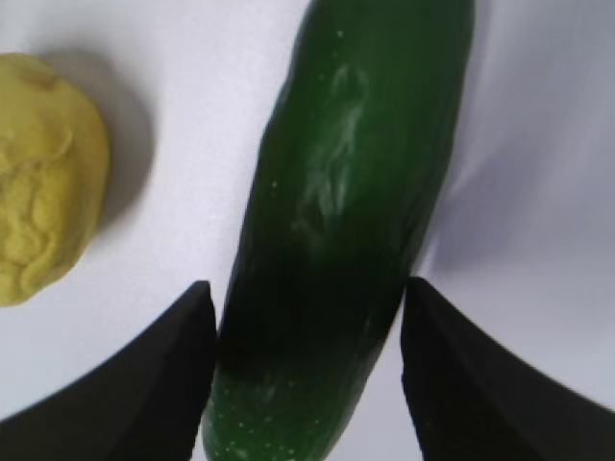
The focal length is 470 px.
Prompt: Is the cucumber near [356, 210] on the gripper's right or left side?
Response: right

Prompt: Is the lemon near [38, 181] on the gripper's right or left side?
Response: left

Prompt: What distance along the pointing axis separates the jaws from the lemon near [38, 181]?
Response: about 0.2 in

